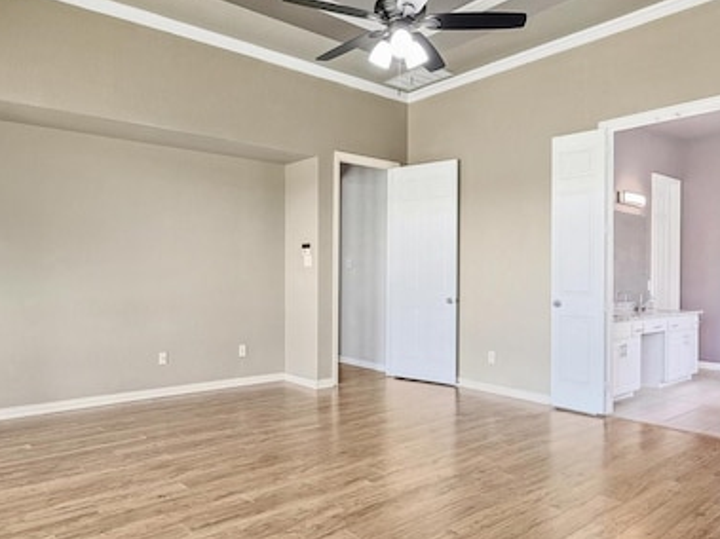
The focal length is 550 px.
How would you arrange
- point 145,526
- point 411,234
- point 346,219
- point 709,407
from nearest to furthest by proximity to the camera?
point 145,526
point 709,407
point 411,234
point 346,219

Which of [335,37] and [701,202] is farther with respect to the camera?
[701,202]

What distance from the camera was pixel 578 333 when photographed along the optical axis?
5003 mm

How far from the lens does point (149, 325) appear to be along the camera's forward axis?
525cm

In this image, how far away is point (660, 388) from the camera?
622 centimetres

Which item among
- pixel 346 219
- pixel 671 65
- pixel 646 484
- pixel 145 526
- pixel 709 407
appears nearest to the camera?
pixel 145 526

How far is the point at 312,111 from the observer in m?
5.74

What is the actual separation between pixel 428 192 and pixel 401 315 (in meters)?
1.47

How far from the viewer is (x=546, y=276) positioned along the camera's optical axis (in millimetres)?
5323

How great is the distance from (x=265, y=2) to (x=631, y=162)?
485 cm

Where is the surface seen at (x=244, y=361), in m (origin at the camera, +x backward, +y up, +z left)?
(-5.93, -1.00, 1.26)

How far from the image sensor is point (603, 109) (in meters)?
4.94

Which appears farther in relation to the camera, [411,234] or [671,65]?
[411,234]

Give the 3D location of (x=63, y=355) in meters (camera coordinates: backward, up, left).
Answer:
(-4.76, -0.76, 2.61)

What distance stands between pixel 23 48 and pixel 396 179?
3897 millimetres

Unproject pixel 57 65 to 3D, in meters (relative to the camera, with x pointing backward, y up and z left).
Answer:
(-4.11, 1.55, 2.30)

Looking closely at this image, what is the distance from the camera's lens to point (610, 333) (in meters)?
4.87

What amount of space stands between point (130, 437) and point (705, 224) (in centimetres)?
773

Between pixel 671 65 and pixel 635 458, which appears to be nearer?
pixel 635 458

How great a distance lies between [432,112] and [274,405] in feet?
12.3

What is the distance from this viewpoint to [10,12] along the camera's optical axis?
3896 millimetres

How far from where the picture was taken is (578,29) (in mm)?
4964

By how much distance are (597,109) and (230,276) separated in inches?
153
